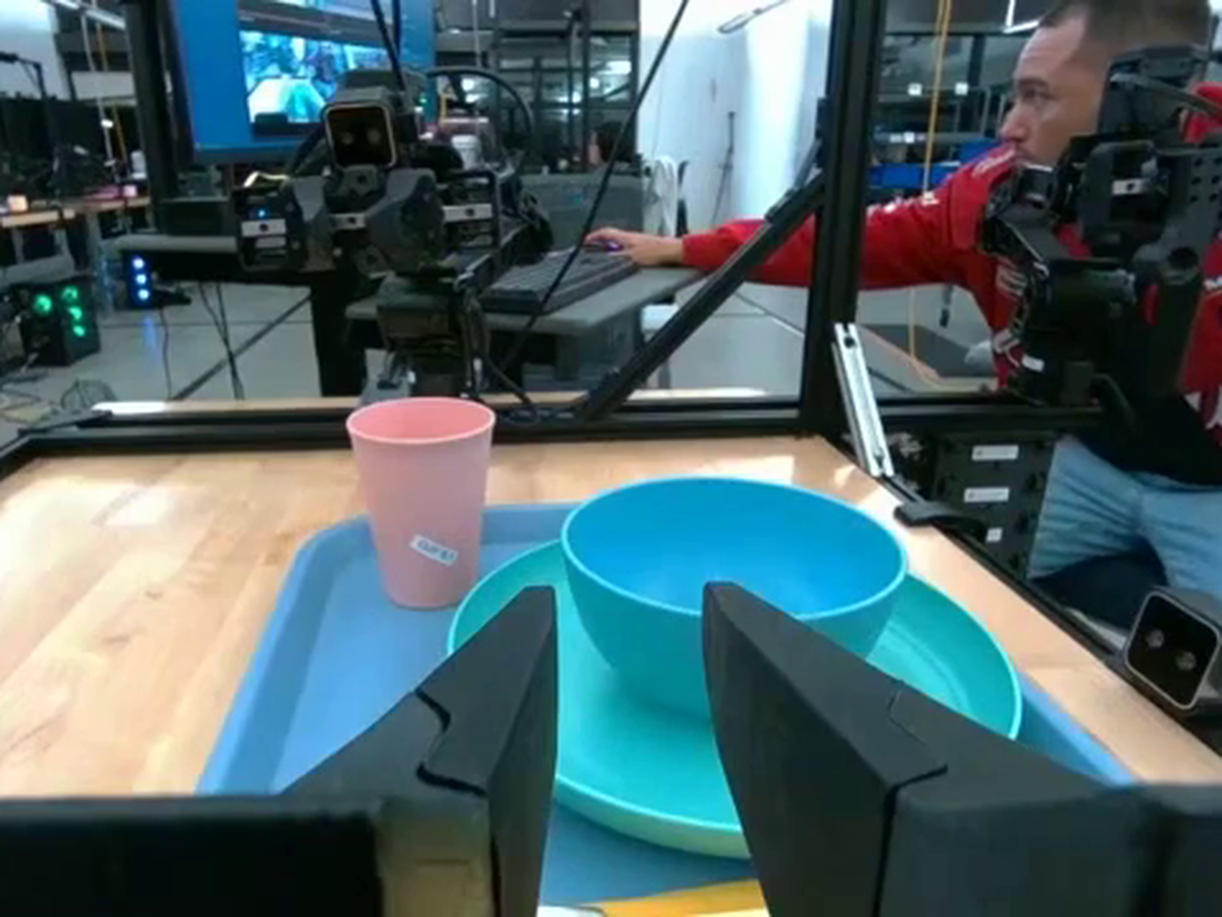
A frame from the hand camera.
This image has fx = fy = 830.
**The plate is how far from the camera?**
13.8 in

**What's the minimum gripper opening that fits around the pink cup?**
2.5 in

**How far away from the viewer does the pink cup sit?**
17.7 in

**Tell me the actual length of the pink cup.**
4.9 in

